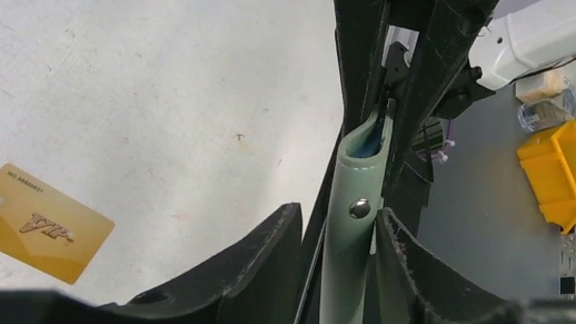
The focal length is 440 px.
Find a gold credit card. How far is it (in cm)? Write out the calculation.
Pixel: (48, 231)
Edge pixels: (21, 261), (59, 192)
Apparent span = √((59 − 21)² + (261 − 192)²) = 79 px
True span ≈ 5.3 cm
Distance from the camera = focal length × true span / apparent span = 440 × 5.3 / 79 = 29.5 cm
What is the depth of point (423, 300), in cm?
7.3
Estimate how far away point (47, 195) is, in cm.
32.1
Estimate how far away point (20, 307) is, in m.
0.033
